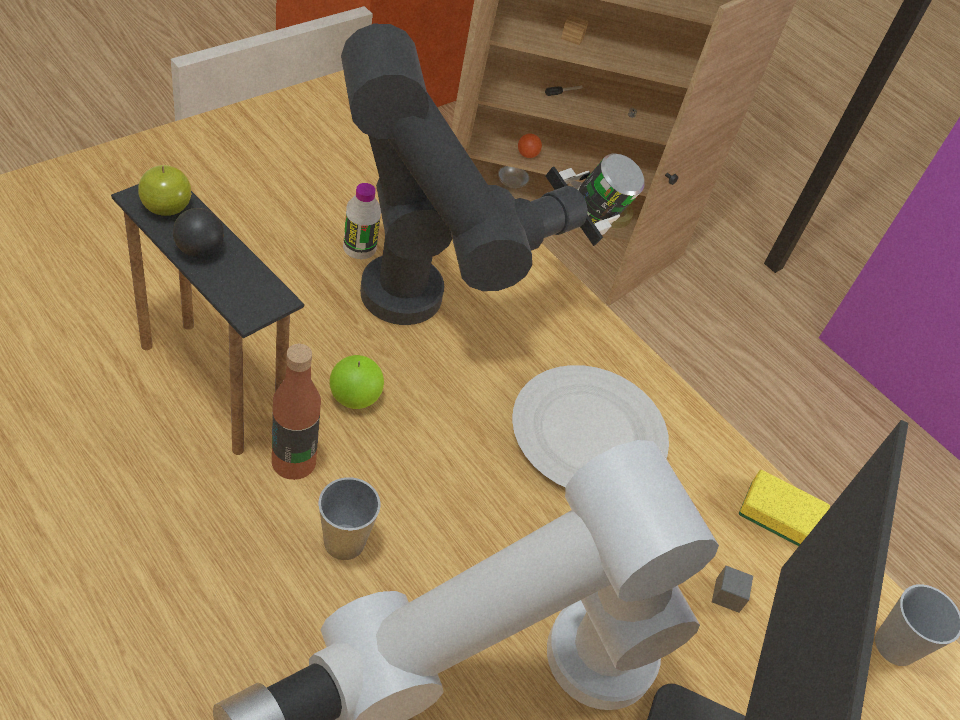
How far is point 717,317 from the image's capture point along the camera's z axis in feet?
9.365

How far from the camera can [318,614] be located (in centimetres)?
126.5

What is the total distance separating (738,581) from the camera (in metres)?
1.351

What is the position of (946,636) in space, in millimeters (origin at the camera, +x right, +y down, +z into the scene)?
(598, 354, 1314)

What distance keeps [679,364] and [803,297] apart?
0.516m

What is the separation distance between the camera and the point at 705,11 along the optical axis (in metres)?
2.461

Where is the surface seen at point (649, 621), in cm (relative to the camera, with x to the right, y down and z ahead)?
(18.4, 28.3, 111.0)

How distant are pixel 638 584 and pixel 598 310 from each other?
0.784m

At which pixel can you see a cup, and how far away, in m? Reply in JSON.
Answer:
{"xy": [347, 512], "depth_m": 1.330}

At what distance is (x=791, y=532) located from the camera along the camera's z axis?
1437 mm

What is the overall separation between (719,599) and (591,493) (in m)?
0.479

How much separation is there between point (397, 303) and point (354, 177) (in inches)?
13.13

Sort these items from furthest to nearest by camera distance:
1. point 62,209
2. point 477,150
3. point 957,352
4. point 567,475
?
point 477,150 > point 957,352 > point 62,209 > point 567,475

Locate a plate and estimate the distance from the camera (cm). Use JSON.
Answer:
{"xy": [581, 418], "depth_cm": 152.7}

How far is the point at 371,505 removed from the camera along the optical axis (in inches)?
50.99

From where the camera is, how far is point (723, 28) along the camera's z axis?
2.178 m

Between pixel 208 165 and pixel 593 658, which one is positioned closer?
pixel 593 658

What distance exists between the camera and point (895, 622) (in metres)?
1.312

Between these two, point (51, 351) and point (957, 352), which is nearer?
point (51, 351)
